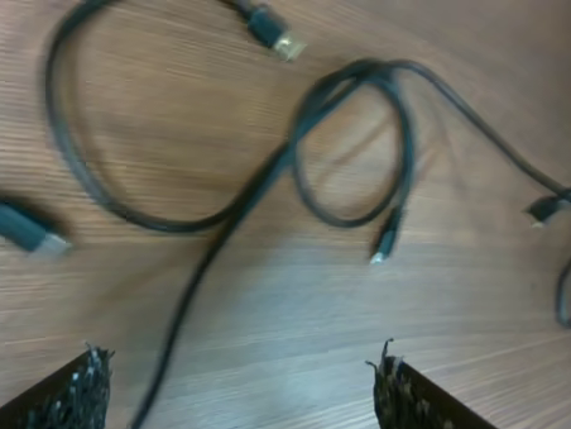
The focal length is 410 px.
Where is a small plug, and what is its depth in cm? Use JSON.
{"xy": [389, 232], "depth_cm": 31.0}
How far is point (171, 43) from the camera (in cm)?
20.2
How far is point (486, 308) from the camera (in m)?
0.416
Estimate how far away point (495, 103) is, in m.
0.367
